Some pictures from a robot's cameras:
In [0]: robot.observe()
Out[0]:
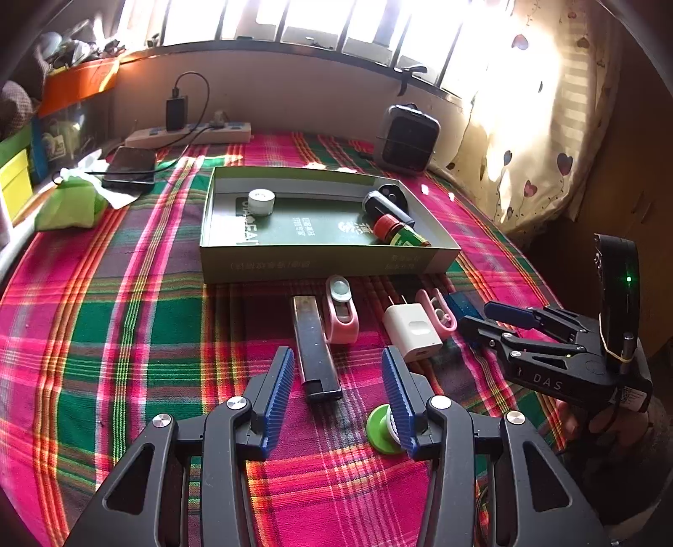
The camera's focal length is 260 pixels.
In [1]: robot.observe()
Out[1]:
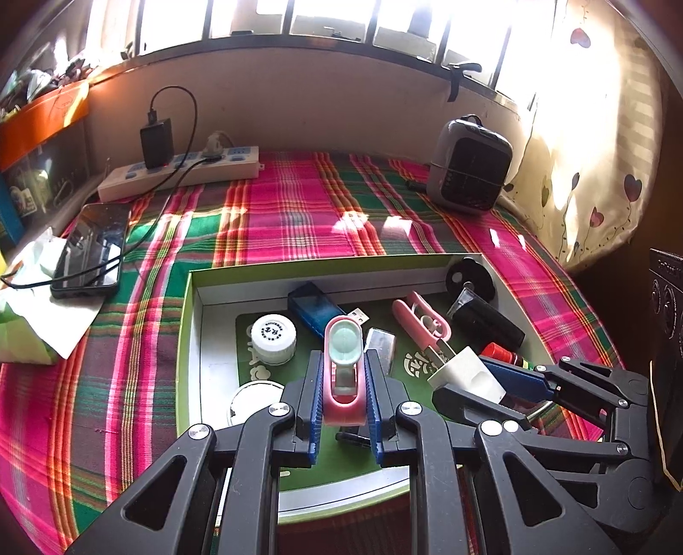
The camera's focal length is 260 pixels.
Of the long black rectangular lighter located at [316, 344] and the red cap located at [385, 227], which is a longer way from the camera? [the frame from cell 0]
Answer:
red cap
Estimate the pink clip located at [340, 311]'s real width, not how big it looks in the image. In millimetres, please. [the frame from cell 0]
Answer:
19
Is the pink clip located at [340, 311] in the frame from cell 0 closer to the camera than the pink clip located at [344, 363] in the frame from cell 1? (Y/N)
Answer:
N
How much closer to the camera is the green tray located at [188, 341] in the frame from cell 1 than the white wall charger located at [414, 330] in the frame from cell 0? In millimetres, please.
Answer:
45
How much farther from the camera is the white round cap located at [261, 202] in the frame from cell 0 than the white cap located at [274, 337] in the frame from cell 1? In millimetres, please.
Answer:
93
